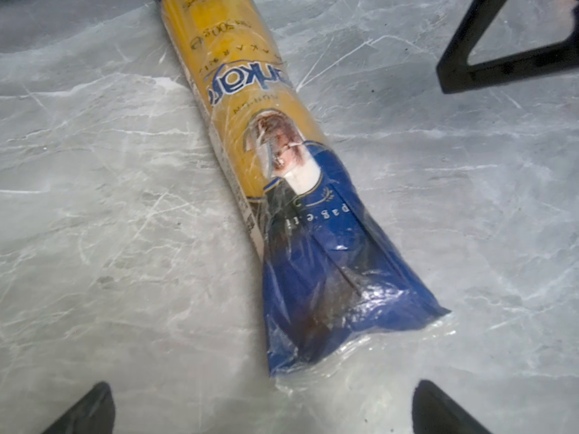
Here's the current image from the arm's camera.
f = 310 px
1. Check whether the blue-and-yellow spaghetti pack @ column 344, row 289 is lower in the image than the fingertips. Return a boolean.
false
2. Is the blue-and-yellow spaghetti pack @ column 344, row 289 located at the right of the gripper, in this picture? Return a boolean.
true
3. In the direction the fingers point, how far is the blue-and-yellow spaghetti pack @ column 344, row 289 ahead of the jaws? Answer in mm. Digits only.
42
